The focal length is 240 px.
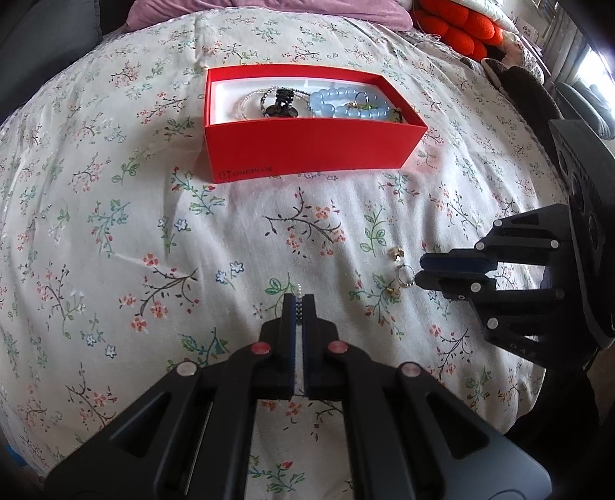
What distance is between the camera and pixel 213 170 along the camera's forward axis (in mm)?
159

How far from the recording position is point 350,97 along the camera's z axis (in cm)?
19.0

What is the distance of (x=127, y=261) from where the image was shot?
0.132 meters

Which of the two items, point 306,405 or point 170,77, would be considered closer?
point 306,405

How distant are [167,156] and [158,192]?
37mm

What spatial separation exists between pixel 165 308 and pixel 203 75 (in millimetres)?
263

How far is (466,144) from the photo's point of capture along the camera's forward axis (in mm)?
255

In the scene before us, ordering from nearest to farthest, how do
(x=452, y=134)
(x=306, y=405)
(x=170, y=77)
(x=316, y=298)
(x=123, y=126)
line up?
(x=306, y=405)
(x=316, y=298)
(x=123, y=126)
(x=170, y=77)
(x=452, y=134)

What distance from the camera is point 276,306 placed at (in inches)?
5.63

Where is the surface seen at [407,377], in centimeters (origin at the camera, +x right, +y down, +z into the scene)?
(3.5, 4.3, 6.1)

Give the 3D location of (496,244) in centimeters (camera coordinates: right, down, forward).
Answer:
(13.6, 0.1, 12.0)

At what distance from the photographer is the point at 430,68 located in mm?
328

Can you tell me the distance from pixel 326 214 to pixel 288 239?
0.113 ft

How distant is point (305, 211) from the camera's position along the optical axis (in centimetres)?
16.9

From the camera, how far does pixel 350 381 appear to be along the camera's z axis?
0.062 metres

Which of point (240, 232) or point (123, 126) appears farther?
point (123, 126)

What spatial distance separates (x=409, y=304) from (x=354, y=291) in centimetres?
4.6

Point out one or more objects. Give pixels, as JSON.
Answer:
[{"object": "small pearl bracelet", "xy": [299, 291]}]
